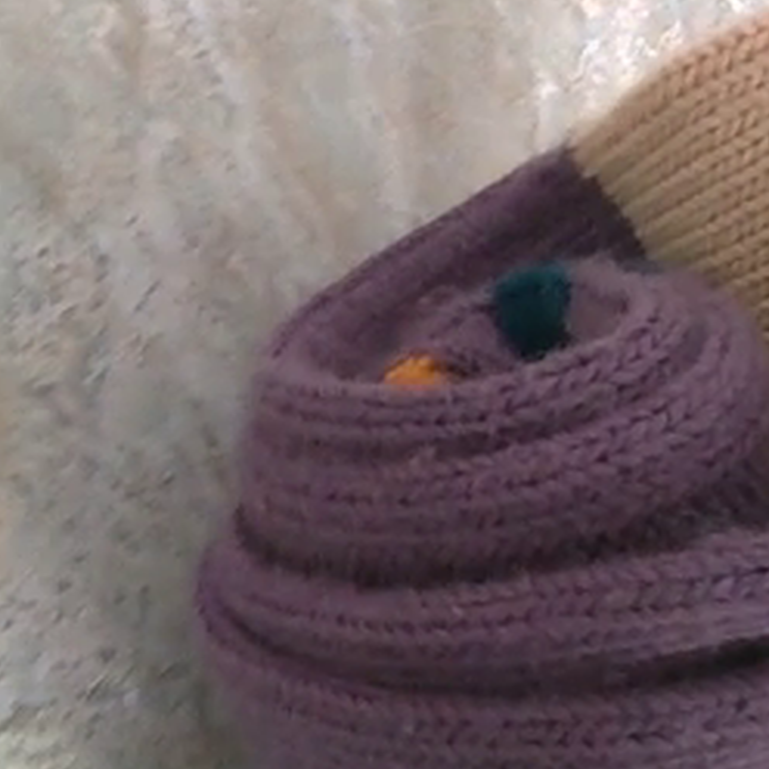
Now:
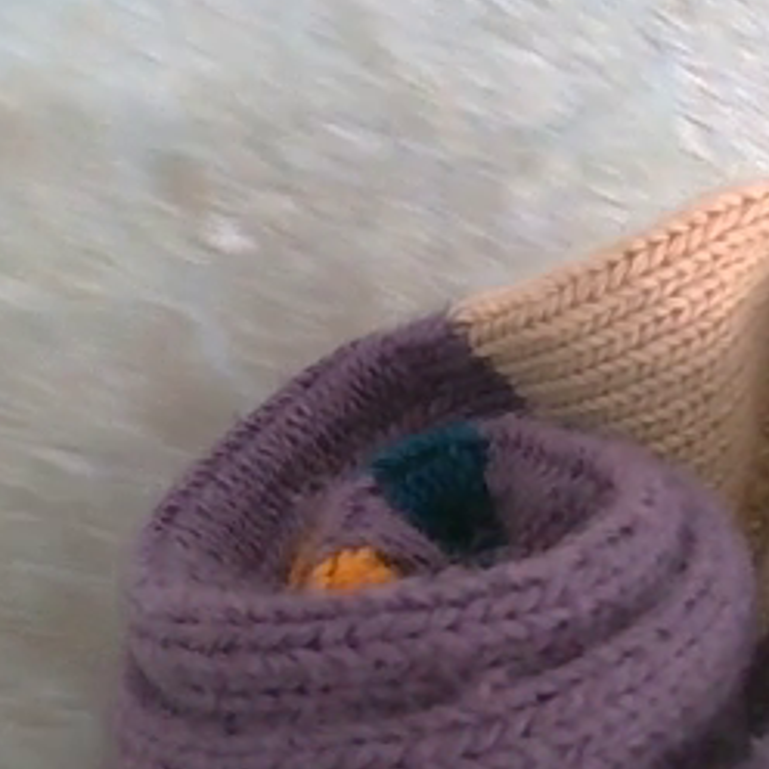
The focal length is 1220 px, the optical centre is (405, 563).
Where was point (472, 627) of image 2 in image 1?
moved
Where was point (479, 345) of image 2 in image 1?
moved
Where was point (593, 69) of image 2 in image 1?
out of view
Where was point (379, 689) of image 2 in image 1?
moved
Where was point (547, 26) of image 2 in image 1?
out of view
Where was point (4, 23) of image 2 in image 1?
out of view
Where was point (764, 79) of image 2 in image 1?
out of view
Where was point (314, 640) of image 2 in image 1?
moved
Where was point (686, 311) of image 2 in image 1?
moved
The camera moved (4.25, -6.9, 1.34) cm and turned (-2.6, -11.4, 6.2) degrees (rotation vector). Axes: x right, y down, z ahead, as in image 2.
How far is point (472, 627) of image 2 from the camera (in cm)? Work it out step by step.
In image 1: it moved, so can't triangulate
Estimated depth ≈ 6.1 cm
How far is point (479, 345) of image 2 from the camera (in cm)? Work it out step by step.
In image 1: it moved, so can't triangulate
Estimated depth ≈ 8.4 cm
